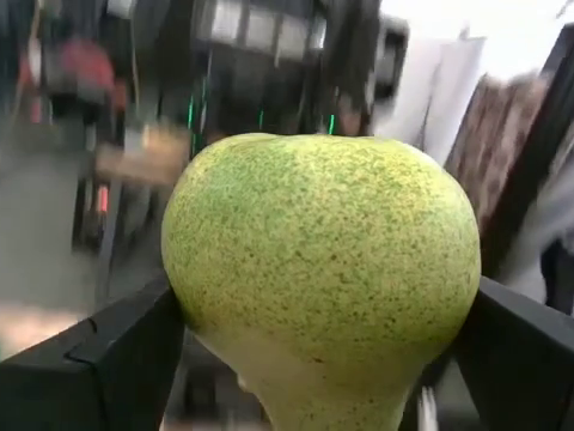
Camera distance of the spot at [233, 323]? 81 millimetres.
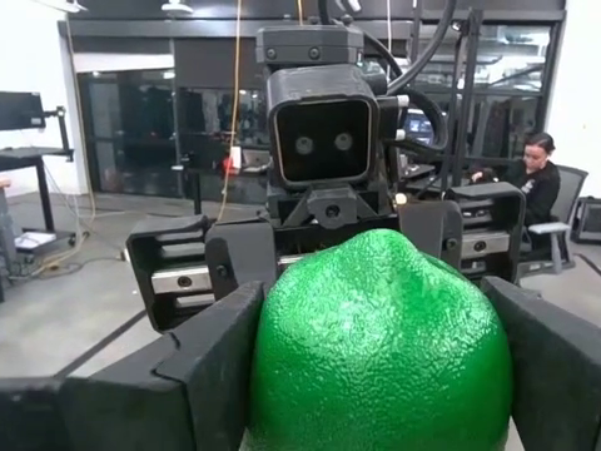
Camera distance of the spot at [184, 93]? 4997 millimetres.
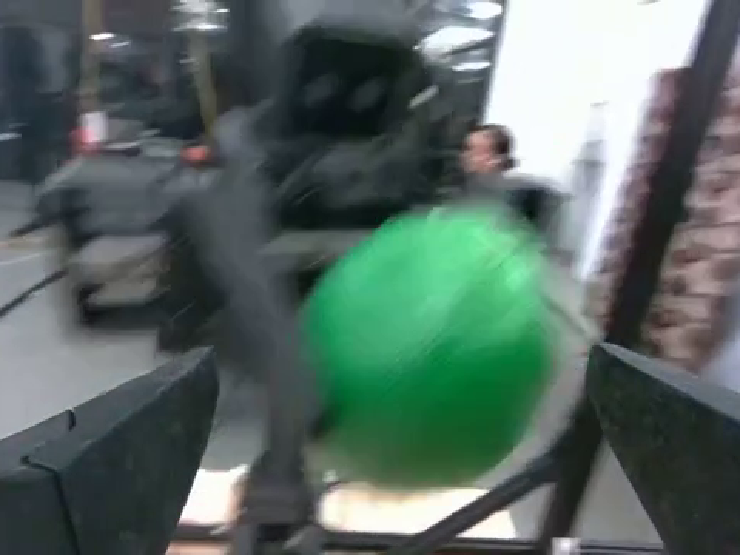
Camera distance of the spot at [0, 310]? 2918 millimetres.
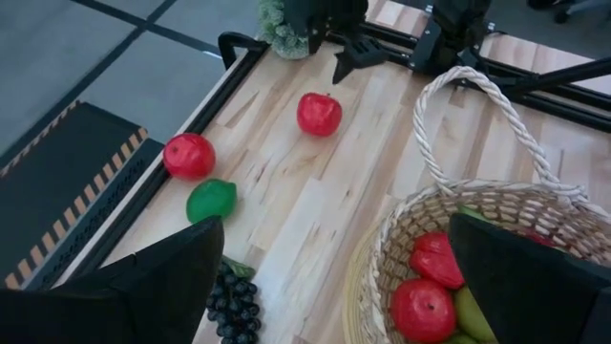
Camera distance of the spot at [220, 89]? 627 millimetres.
